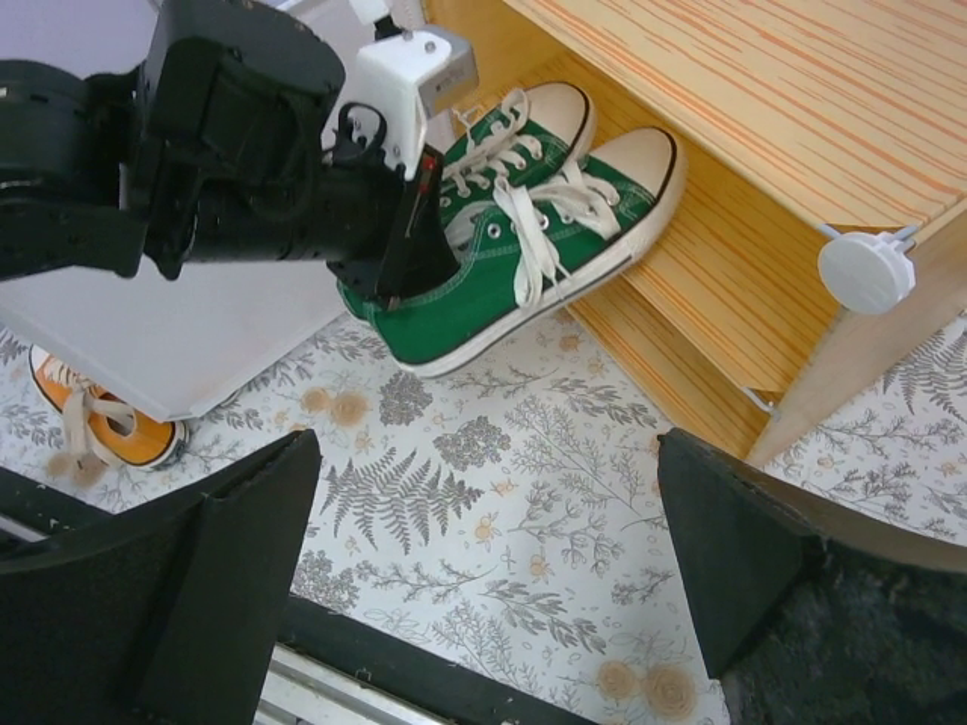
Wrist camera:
Which way would a fan aimed from the green sneaker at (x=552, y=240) at the white knob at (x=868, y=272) push the air, left or right as seen by the camera?
A. left
B. right

B.

Which direction should the green sneaker be pushed, toward the camera or away from the camera, so it ends up the same distance from the lens as the white knob?
A. away from the camera
B. toward the camera

B.

If the arms must not cross, with one working from the image's left and the other from its right, which object goes to the left arm, the green sneaker or the white knob?
A. the green sneaker
B. the white knob

A.

